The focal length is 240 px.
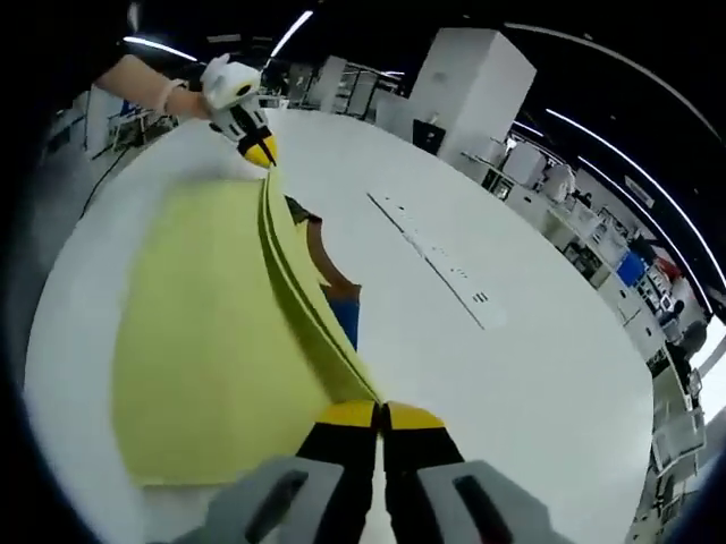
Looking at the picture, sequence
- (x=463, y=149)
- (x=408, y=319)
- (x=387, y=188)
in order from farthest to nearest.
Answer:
(x=463, y=149) > (x=387, y=188) > (x=408, y=319)

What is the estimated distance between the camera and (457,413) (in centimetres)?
15.9

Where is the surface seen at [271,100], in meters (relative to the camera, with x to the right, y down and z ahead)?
(-2.180, -3.912, 3.462)

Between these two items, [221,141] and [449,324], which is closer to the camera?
[449,324]

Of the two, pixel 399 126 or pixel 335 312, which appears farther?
pixel 399 126

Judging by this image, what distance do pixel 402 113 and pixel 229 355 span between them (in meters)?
3.495

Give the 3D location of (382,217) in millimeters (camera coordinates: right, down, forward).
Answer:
(9, -106, 344)

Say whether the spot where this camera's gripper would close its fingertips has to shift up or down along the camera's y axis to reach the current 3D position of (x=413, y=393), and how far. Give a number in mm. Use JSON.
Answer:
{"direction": "down", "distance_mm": 23}

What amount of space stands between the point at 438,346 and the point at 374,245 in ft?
0.466

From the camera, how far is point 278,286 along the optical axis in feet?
0.582

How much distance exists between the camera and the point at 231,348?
13.0 centimetres

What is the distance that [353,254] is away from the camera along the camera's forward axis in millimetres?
258

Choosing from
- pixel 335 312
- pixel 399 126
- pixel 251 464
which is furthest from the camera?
pixel 399 126

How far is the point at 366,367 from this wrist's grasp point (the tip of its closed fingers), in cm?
4.4

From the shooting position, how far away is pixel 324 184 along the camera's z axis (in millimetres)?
374

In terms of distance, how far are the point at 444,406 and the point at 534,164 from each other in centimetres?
234.4

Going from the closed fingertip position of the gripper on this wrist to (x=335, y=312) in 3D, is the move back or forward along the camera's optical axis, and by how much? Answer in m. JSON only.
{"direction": "forward", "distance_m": 0.055}

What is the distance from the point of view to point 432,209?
435 mm

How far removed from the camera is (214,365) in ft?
0.387

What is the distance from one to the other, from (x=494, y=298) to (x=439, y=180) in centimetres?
48.1

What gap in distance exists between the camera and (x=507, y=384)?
191 millimetres

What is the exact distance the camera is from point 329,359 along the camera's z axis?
0.141 meters

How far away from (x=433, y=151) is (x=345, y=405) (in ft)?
9.148

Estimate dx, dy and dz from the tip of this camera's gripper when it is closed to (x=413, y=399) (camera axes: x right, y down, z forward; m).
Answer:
(0.016, 0.026, 0.032)

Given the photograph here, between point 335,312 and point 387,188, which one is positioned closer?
point 335,312

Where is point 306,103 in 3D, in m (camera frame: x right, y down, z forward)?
(-1.657, -4.392, 4.257)

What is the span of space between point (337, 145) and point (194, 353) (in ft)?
2.232
